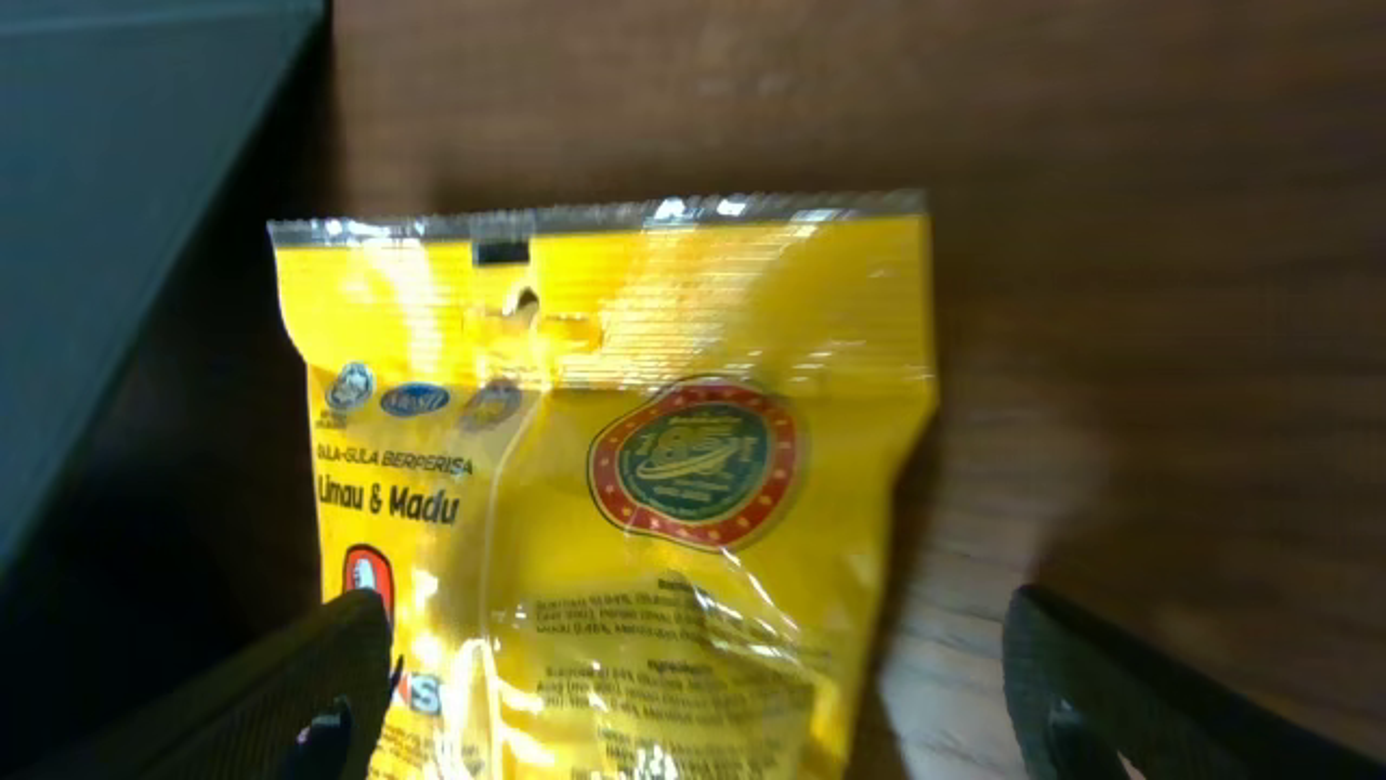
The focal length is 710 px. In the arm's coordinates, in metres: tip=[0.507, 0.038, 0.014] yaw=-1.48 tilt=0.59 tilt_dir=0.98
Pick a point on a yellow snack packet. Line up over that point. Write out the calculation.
Yellow snack packet: pixel (622, 393)
Going straight down, the gripper lands at: (685, 644)
Offset right in the picture ~ -0.013 m
Offset up in the picture ~ 0.033 m
Picture right, in the arm's axes = (cos(yaw), sin(yaw)) = (cos(-1.48), sin(-1.48)) = (0.091, -0.996)
Picture up, in the arm's axes = (-sin(yaw), cos(yaw)) = (0.996, 0.091)
Move = offset right * picture right + offset up * picture up = -0.013 * (0.091, -0.996) + 0.033 * (0.996, 0.091) = (0.032, 0.016) m
Goal = tip + move = (0.507, 0.038) + (0.032, 0.016) = (0.539, 0.054) m
Length of the move = sqrt(0.032**2 + 0.016**2) = 0.036 m
Lined up already (within 0.02 m)? 0.036 >= 0.02, so no
